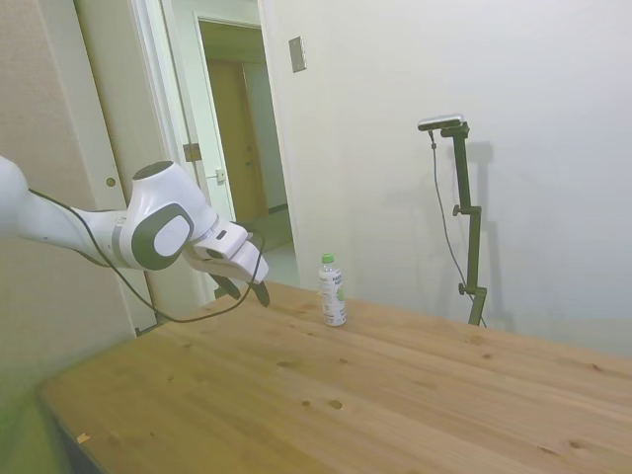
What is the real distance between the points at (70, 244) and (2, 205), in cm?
18.8
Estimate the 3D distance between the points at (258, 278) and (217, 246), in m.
0.096
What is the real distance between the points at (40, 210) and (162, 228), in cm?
16.4
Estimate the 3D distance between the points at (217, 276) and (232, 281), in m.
0.044
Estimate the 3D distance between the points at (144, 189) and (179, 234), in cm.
8.6
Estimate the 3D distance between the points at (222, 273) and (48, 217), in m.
0.302
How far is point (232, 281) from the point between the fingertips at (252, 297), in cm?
5.5
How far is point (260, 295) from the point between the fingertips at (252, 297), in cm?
6.4
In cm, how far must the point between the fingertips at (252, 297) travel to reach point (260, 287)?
7.4
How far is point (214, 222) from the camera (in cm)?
69.2
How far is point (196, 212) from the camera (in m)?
0.657
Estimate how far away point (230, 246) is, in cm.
67.0
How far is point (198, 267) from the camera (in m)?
0.805
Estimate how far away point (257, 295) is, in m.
0.787
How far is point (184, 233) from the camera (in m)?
0.621
